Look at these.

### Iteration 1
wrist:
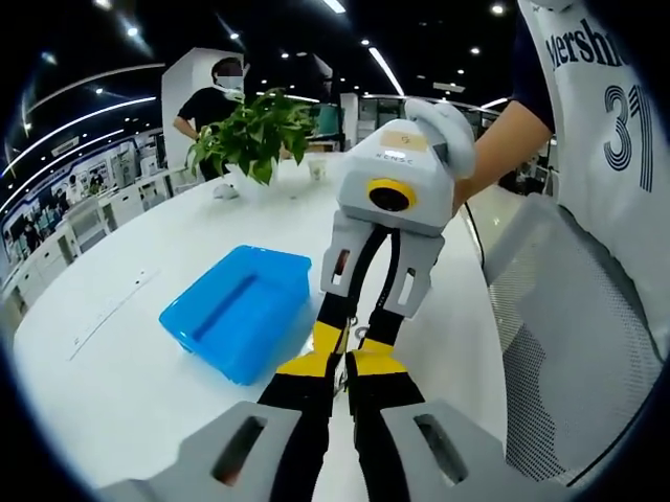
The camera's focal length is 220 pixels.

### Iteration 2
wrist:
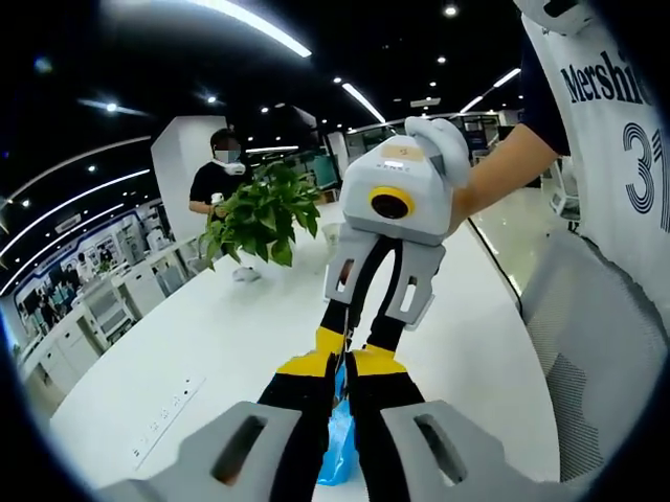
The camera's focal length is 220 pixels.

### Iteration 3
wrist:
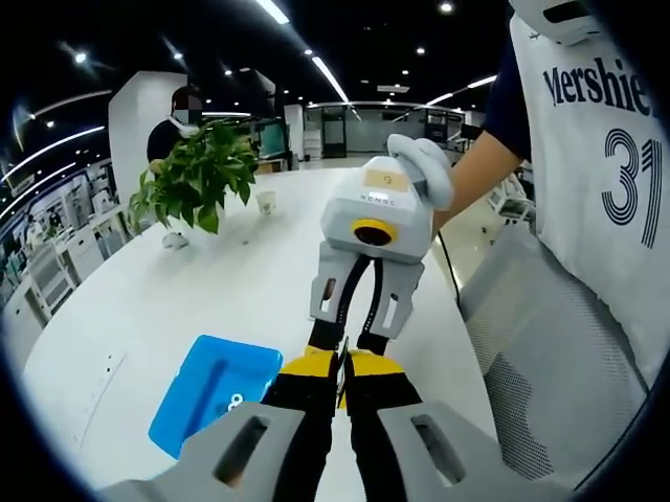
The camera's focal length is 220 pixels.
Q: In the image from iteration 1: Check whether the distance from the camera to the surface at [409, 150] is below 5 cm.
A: nope
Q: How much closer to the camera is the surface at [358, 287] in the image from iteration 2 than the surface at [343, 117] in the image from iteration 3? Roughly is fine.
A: 490 cm
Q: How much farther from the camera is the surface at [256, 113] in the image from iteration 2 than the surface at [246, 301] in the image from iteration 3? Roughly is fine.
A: 299 cm
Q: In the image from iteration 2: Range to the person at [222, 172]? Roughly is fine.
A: about 127 cm
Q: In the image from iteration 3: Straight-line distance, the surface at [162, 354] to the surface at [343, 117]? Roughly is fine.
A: about 612 cm
